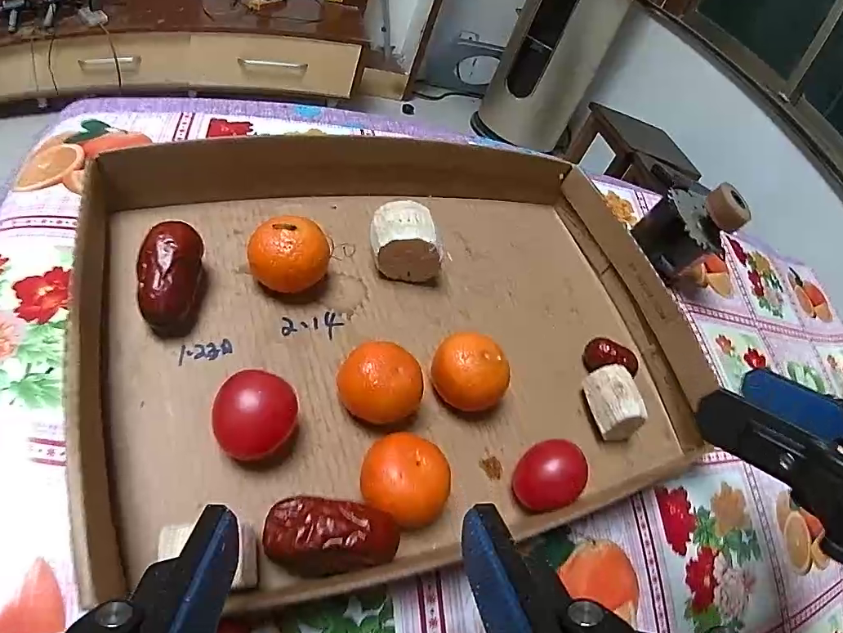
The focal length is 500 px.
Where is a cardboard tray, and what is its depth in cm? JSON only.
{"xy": [326, 157], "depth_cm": 25.0}
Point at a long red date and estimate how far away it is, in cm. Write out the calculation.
Position in the image: (330, 535)
Edges: (262, 531), (398, 545)
Apparent size = sqrt((398 - 262)**2 + (545 - 531)**2) = 137 px
Physical size ~ 4.4 cm
Distance = focal length * physical size / apparent size = 500 * 4.4 / 137 = 16.1 cm
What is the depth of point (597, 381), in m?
0.225
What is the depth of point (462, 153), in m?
0.272
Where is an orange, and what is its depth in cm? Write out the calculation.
Position in the image: (405, 480)
Edges: (368, 450), (445, 507)
Apparent size = sqrt((445 - 368)**2 + (507 - 450)**2) = 96 px
Physical size ~ 3.4 cm
Distance = focal length * physical size / apparent size = 500 * 3.4 / 96 = 17.7 cm
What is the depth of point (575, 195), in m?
0.297
